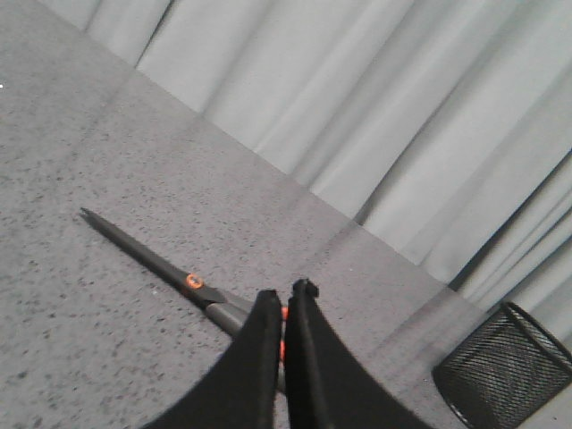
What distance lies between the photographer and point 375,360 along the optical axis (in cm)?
37.5

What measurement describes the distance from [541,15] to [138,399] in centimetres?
69.7

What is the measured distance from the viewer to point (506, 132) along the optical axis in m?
0.665

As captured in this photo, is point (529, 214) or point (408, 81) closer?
point (408, 81)

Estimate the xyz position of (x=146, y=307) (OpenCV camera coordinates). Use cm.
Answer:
(-7.8, 6.1, 24.5)

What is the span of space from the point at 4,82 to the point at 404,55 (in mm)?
497

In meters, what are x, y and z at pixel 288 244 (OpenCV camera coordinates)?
(0.002, 0.049, 0.454)

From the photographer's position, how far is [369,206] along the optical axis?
73.7 centimetres

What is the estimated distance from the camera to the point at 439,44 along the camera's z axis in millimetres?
606

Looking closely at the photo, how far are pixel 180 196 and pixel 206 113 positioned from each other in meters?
0.288

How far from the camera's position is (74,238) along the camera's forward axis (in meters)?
0.252

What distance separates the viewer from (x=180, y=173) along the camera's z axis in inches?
16.47

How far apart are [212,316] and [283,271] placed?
13.4cm

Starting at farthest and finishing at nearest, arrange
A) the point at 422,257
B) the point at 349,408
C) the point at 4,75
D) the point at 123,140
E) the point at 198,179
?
1. the point at 422,257
2. the point at 198,179
3. the point at 123,140
4. the point at 4,75
5. the point at 349,408

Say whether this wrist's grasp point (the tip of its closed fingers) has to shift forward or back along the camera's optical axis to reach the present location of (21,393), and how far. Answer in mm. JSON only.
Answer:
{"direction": "forward", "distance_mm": 49}

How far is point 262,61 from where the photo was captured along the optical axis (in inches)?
24.78

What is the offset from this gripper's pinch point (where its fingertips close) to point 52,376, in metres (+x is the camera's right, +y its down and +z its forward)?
(-0.094, 0.039, 0.062)

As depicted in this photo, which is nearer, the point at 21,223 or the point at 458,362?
the point at 21,223

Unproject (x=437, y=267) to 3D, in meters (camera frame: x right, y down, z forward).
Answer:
(0.278, 0.131, 0.816)

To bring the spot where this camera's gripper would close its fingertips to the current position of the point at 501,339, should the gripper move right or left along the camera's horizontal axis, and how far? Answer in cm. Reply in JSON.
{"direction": "right", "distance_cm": 18.6}

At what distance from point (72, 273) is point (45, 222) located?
0.038 m

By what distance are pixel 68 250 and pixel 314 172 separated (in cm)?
48.5

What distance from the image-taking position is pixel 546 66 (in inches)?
25.08

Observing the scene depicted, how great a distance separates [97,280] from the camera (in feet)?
0.778

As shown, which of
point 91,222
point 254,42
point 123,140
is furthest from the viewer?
point 254,42

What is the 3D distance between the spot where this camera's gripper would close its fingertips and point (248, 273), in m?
0.237

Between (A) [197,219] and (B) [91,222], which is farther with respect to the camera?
(A) [197,219]
